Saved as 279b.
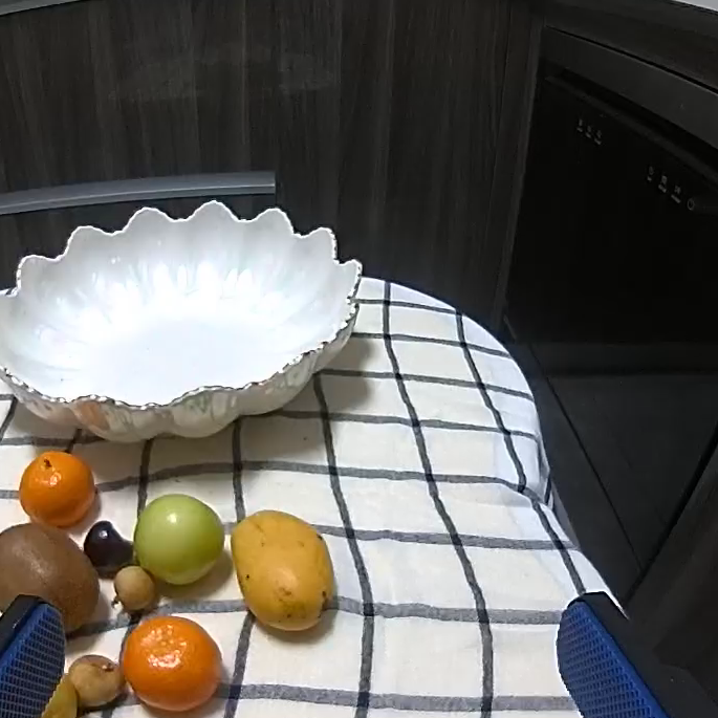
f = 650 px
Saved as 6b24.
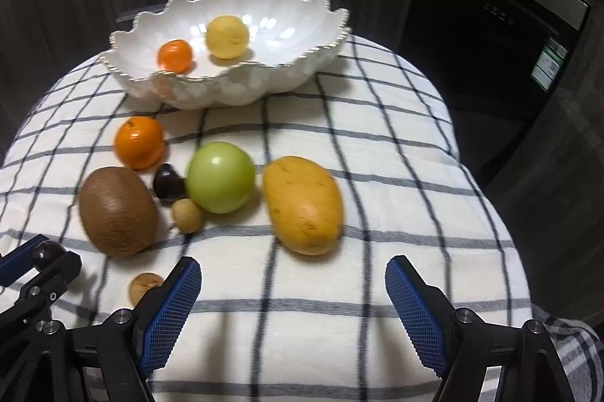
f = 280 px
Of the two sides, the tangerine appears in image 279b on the left.
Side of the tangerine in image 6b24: left.
